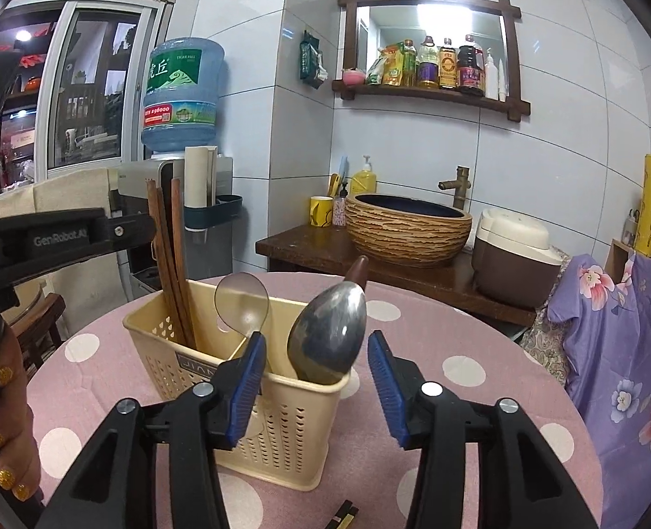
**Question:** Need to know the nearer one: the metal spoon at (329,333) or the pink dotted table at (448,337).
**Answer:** The metal spoon is nearer the lens.

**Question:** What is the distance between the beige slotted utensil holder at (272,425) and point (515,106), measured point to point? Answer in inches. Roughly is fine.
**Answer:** About 42 inches.

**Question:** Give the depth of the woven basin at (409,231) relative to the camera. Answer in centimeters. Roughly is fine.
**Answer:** Approximately 61 centimeters.

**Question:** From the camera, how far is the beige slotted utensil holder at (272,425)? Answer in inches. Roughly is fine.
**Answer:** The depth is 5 inches.

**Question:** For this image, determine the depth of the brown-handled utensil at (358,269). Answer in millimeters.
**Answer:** Depth: 157 millimeters.

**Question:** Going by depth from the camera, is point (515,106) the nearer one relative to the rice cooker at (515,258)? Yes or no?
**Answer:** No

